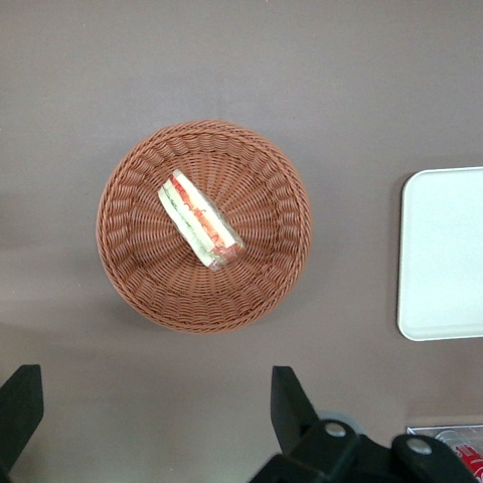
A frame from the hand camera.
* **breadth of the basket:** 294 mm
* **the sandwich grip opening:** 54 mm
